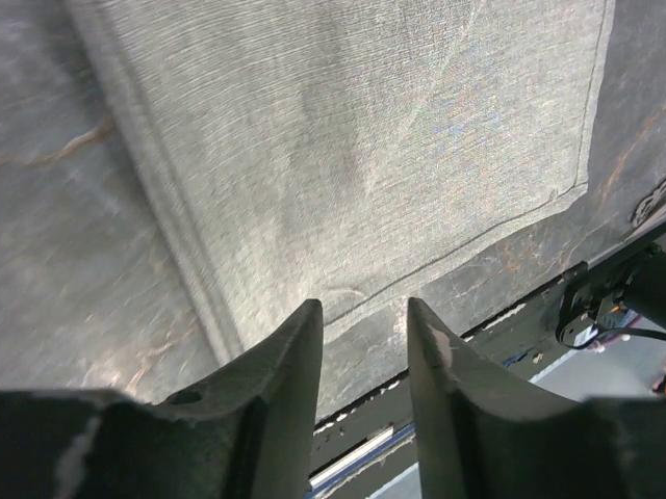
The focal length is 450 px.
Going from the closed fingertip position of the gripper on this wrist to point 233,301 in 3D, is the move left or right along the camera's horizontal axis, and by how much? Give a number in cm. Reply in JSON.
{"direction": "left", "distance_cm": 5.4}

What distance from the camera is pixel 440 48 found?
193mm

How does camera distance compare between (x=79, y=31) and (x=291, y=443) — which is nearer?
(x=291, y=443)

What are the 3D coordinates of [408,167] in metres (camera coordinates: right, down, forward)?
(0.037, -0.040, 0.216)

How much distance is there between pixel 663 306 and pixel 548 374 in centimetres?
12.6

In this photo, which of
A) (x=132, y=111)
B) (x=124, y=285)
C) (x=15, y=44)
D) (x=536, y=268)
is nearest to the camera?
(x=15, y=44)

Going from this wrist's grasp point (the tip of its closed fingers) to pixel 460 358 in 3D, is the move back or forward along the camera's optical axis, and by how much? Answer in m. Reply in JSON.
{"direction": "back", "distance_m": 0.057}

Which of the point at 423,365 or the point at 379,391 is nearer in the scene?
the point at 423,365

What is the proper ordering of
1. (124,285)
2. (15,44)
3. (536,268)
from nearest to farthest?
(15,44)
(124,285)
(536,268)

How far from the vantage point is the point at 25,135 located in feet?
0.45

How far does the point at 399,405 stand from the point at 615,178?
0.777ft

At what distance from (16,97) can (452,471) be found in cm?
14.7

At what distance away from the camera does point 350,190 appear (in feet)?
0.68

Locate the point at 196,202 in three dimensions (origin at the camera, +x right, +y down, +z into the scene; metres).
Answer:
(-0.051, -0.018, 0.173)

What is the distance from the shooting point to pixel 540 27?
0.22 meters

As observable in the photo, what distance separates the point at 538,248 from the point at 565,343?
128 millimetres

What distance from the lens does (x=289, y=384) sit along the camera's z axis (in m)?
0.09

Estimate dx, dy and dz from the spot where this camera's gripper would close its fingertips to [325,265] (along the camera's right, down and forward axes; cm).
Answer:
(-1.3, -1.1, 7.2)

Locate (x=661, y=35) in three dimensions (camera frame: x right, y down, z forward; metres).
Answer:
(0.210, -0.137, 0.270)

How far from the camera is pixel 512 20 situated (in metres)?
0.20

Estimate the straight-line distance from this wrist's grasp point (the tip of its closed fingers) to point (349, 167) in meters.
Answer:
0.07

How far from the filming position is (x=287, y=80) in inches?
6.58

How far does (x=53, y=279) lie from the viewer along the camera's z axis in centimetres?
16.1

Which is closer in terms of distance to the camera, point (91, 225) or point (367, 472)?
point (91, 225)

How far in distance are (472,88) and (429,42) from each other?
3.8 centimetres

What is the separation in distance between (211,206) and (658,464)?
166 mm

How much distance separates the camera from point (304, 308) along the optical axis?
0.436 ft
